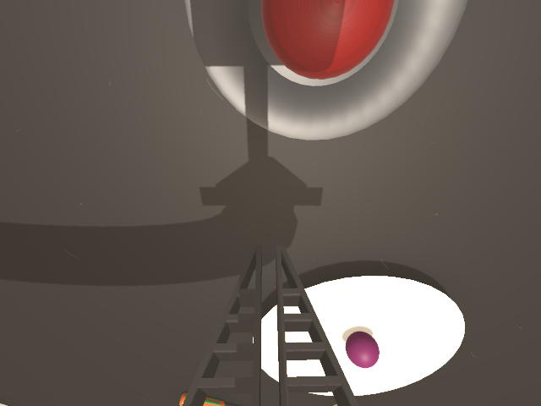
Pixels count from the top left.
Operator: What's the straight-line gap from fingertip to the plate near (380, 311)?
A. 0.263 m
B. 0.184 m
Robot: A
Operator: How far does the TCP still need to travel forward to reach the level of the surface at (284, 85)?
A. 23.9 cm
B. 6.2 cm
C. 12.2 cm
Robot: C
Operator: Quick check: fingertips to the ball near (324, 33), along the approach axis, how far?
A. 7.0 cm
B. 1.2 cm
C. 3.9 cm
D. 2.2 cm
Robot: A
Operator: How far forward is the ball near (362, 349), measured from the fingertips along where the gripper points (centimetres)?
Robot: 1.6 cm
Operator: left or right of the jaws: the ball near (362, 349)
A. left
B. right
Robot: B
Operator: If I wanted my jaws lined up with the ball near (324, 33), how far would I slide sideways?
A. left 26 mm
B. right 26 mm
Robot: B
